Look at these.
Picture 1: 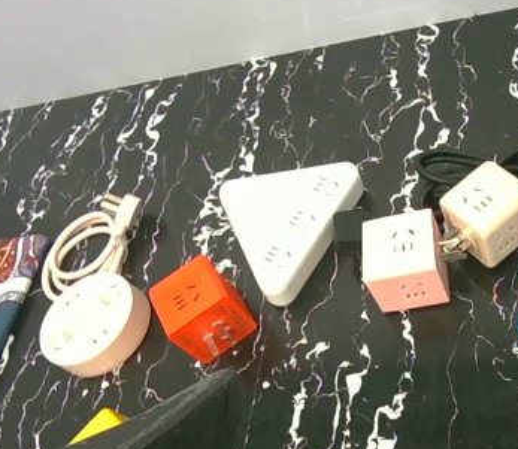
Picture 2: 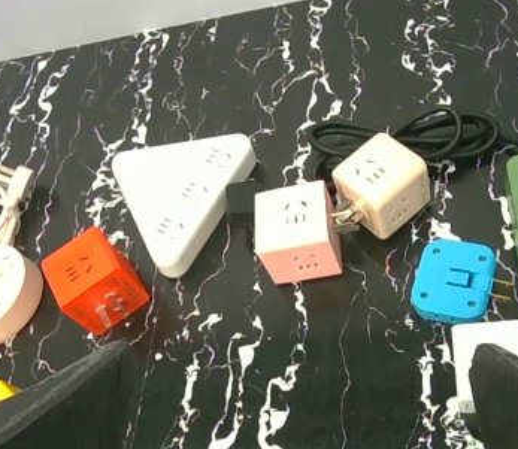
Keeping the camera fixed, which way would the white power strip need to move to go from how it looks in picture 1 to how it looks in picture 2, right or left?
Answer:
left
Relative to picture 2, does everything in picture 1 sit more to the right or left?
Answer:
right
